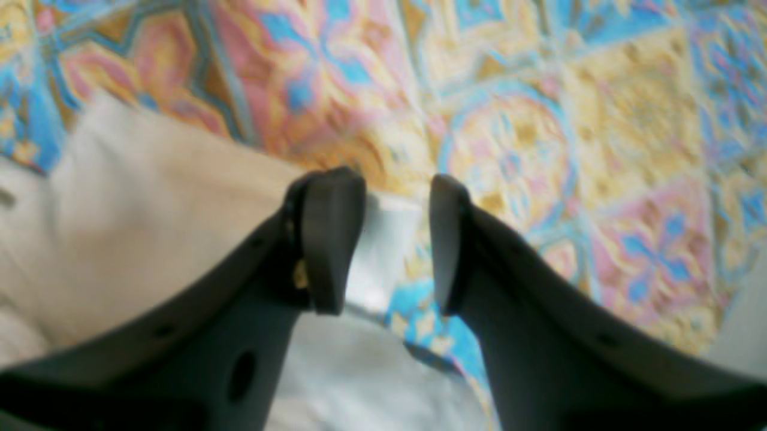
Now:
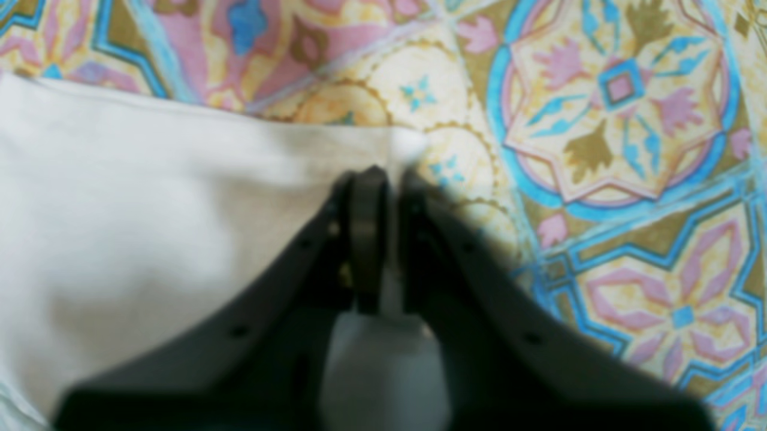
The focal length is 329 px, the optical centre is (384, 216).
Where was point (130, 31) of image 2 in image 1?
[220, 87]
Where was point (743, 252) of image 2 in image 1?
[569, 267]
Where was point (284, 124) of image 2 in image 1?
[316, 162]
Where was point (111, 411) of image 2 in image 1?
on the gripper
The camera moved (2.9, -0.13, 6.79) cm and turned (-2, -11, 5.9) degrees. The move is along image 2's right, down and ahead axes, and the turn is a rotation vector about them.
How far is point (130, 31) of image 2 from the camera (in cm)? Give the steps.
In image 1: (220, 87)
Lens distortion: small
With the camera's turn undone = (220, 87) rotated by (2, 11, -5.9) degrees = (279, 97)
Parallax in x = 279 - 130 = 149 px
Pixels from centre = 279 - 384 = -105 px
Depth = (focal length * move right - pixels from centre * move ahead) / parallax = (329 * 2.9 - (-105) * 6.79) / 149 = (954.1 - (-712.95)) / 149 = 1667.05 / 149 = 11.2 cm
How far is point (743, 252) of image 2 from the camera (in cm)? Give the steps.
In image 1: (569, 267)
Lens distortion: small
With the camera's turn undone = (569, 267) rotated by (2, 11, -5.9) degrees = (667, 236)
Parallax in x = 667 - 743 = -76 px
Pixels from centre = 667 - 384 = 283 px
Depth = (focal length * move right - pixels from centre * move ahead) / parallax = (329 * 2.9 - 283 * 6.79) / (-76) = (954.1 - 1921.57) / (-76) = -967.47 / (-76) = 12.7 cm
